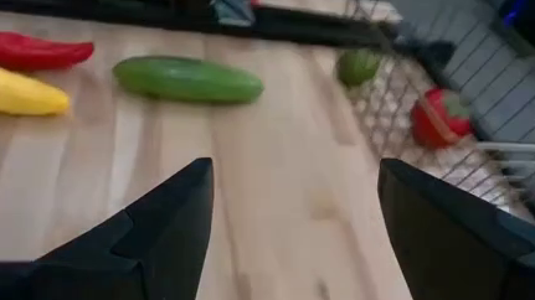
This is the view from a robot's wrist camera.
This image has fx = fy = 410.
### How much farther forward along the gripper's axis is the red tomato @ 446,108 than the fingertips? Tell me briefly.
About 342 millimetres, forward only.

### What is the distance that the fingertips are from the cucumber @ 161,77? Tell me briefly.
Around 345 millimetres to the cucumber @ 161,77.

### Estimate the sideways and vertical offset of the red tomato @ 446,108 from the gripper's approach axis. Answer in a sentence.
The gripper should go 193 millimetres right and 105 millimetres down.

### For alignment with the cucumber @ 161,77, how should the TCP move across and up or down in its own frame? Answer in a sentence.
The alignment correction needed for the cucumber @ 161,77 in the gripper's own frame is 124 millimetres left and 61 millimetres down.

